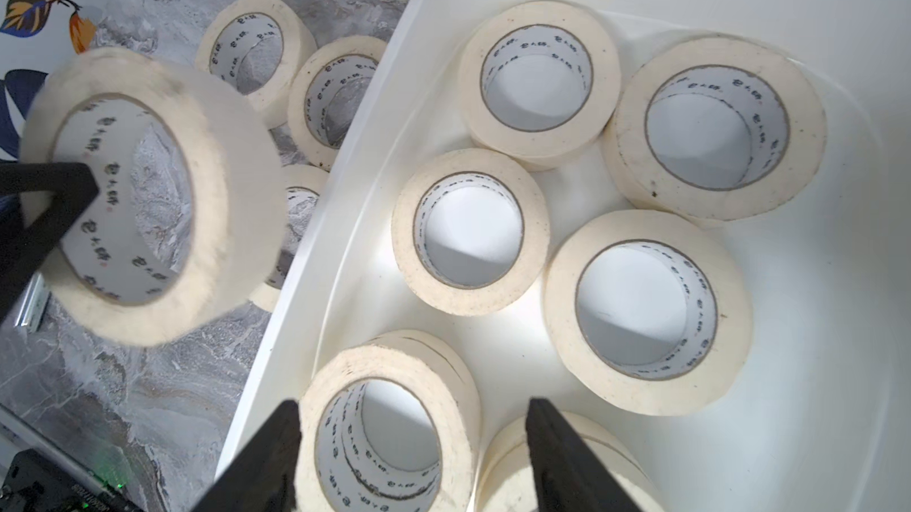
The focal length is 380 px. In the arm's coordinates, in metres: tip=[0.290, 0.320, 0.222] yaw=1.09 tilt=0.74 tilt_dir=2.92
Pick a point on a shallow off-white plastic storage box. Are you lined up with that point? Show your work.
Shallow off-white plastic storage box: pixel (829, 458)
Spot straight below the gripper: (481, 347)
Offset right in the image ≈ 0.197 m
Offset up in the image ≈ -0.049 m
Image right, in the arm's axes = (cos(yaw), sin(yaw)) = (cos(1.09), sin(1.09)) = (0.462, 0.887)
Image up, in the arm's axes = (-sin(yaw), cos(yaw)) = (-0.887, 0.462)
Move = offset right × image right + offset up × image up = 0.197 × (0.462, 0.887) + (-0.049) × (-0.887, 0.462) = (0.134, 0.152) m
Goal = tip + move = (0.290, 0.320) + (0.134, 0.152) = (0.424, 0.472) m
Distance to move = √(0.134² + 0.152²) = 0.203 m
Lined up (within 0.02 m)? 0.203 ≥ 0.02, so no
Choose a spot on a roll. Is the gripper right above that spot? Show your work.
Roll: pixel (100, 101)
Spot straight below the gripper: (481, 347)
Offset right in the image ≈ -0.153 m
Offset up in the image ≈ 0.109 m
Image right, in the arm's axes = (cos(yaw), sin(yaw)) = (cos(1.09), sin(1.09)) = (0.462, 0.887)
Image up, in the arm's axes = (-sin(yaw), cos(yaw)) = (-0.887, 0.462)
Move = offset right × image right + offset up × image up = -0.153 × (0.462, 0.887) + 0.109 × (-0.887, 0.462) = (-0.167, -0.085) m
Goal = tip + move = (0.290, 0.320) + (-0.167, -0.085) = (0.123, 0.235) m
Distance to move = √((-0.167)² + (-0.085)²) = 0.187 m
Lined up (within 0.02 m)? 0.187 ≥ 0.02, so no
